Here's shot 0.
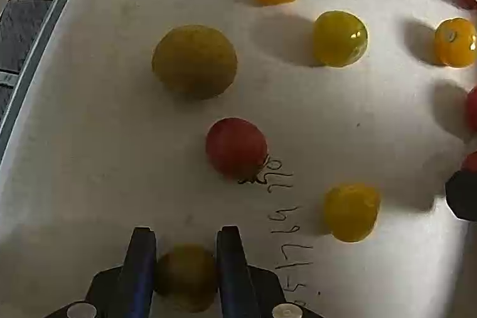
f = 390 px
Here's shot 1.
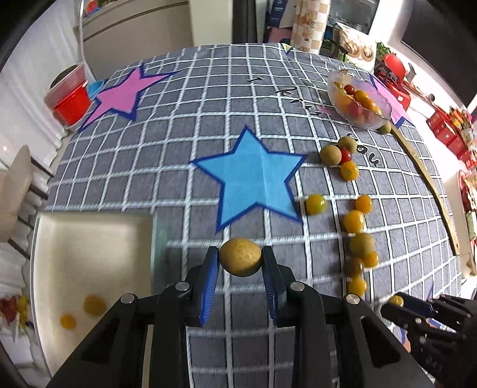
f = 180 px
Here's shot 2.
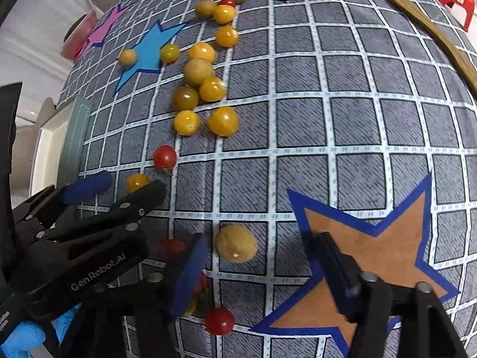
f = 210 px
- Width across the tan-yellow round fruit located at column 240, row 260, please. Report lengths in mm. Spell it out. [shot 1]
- Twenty-seven millimetres
